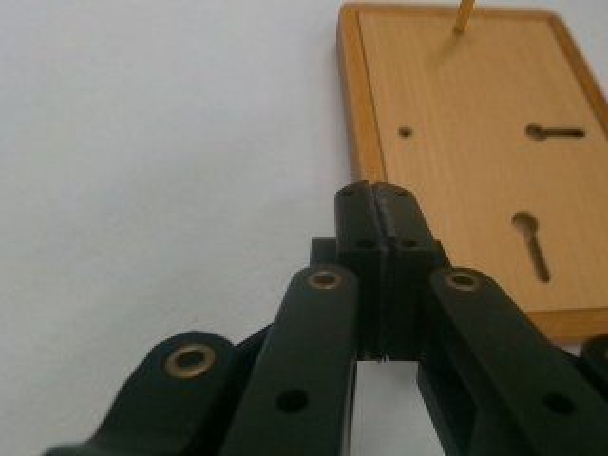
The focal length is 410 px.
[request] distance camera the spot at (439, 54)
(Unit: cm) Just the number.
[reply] 18.9
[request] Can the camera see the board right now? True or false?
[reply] true
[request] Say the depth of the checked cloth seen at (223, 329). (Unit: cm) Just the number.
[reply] not found
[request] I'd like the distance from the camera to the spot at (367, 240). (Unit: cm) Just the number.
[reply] 8.7
